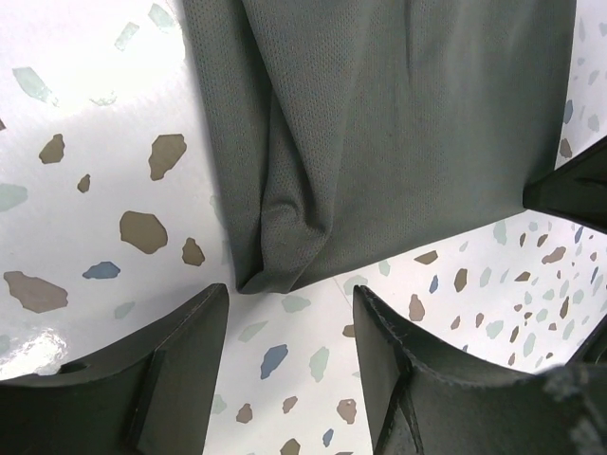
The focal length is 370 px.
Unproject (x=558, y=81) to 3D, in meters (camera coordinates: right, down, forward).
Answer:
(0.159, -0.096, 0.233)

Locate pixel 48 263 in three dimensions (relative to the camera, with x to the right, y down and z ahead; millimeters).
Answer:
(-91, 12, 128)

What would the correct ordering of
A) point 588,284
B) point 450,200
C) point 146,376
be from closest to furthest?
point 146,376
point 450,200
point 588,284

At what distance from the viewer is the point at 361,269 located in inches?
7.73

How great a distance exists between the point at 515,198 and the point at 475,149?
53 mm

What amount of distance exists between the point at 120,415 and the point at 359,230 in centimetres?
14.0

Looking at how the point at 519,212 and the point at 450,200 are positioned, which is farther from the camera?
the point at 519,212

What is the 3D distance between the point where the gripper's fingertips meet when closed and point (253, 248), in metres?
0.027

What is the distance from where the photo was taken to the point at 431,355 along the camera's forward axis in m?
0.080

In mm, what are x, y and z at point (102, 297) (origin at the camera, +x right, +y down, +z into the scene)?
(-78, 25, 139)

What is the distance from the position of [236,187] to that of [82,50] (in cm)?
6.9

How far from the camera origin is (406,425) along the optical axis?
0.073 m

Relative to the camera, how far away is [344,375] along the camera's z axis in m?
0.208

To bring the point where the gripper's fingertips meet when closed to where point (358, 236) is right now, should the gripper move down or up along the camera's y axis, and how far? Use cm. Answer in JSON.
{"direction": "up", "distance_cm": 2.1}

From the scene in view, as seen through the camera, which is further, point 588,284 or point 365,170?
point 588,284

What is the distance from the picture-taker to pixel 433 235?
0.216 meters

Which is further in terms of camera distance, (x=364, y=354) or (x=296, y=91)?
(x=296, y=91)

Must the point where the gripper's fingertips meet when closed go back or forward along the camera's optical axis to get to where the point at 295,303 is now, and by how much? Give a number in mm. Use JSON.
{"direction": "forward", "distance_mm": 33}

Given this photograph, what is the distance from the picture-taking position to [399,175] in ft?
0.634

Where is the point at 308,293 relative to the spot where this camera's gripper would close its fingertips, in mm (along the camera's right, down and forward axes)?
(8, 7, 35)

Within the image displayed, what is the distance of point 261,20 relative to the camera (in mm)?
133

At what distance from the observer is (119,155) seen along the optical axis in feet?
0.431

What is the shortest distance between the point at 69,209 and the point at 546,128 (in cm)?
26.9

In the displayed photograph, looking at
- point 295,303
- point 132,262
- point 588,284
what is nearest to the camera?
point 132,262

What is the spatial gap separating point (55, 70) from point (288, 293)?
0.124m

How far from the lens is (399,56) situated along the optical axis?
0.577 ft

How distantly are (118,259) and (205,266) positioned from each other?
0.033 m
